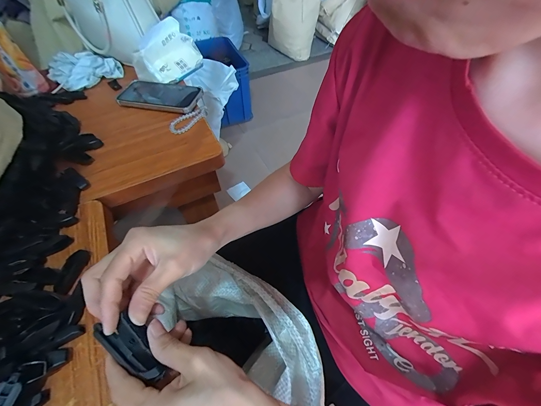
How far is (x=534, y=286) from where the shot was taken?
12.0cm

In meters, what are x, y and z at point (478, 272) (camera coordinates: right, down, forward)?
(0.115, 0.039, 0.138)

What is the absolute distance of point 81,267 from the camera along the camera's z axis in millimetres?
312

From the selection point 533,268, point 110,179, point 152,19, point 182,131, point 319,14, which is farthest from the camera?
point 319,14

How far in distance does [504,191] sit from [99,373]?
1.185ft

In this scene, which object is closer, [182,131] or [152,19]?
[182,131]

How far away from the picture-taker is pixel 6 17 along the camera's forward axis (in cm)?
118.7

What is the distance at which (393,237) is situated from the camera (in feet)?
0.631

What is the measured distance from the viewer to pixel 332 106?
0.238 metres

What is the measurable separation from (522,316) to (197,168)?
1.368 ft

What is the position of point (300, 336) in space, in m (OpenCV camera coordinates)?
(0.039, 0.175, 0.329)

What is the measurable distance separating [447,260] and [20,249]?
45.9 centimetres

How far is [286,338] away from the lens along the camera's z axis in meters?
0.333

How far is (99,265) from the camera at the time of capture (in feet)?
0.721

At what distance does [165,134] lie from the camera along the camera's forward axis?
468mm

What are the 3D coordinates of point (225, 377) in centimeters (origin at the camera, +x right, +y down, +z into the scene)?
(-3.3, 12.9, 18.4)

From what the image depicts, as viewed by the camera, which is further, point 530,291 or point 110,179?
point 110,179

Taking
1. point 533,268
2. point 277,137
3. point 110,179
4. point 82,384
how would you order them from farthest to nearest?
point 277,137 → point 110,179 → point 82,384 → point 533,268

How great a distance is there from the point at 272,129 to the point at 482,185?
53.97 inches

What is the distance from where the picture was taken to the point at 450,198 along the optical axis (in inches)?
5.72

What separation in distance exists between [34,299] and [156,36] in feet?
1.697

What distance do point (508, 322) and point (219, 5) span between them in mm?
1778
